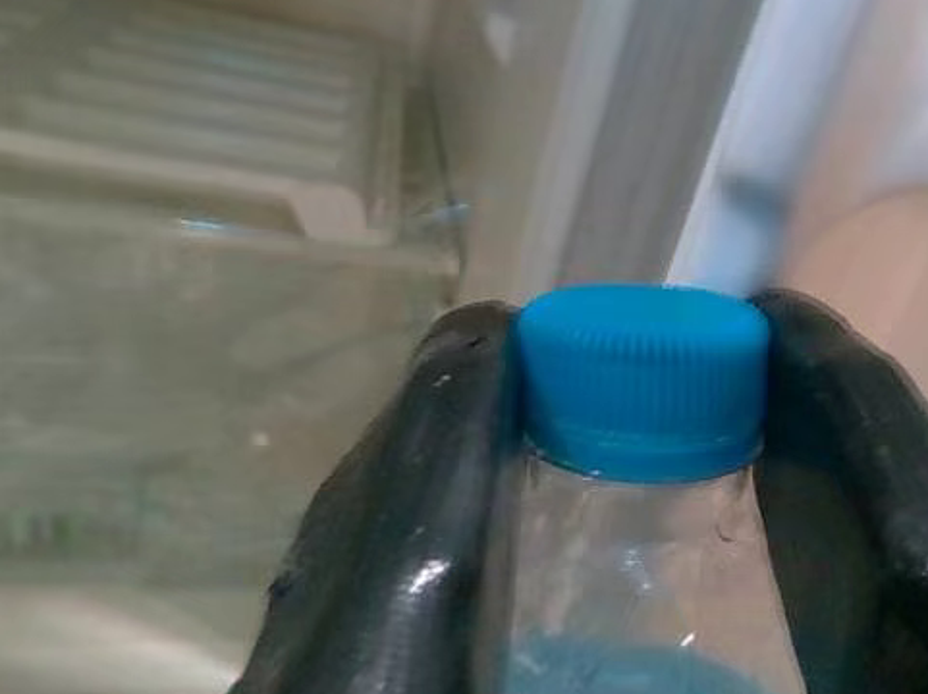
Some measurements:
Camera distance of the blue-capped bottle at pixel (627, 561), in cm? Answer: around 9.6 centimeters
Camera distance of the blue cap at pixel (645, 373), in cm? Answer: around 8.3 centimeters
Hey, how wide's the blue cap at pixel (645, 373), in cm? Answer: around 2.7 centimeters
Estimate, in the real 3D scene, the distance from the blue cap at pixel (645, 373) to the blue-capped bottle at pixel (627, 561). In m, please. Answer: around 0.028 meters
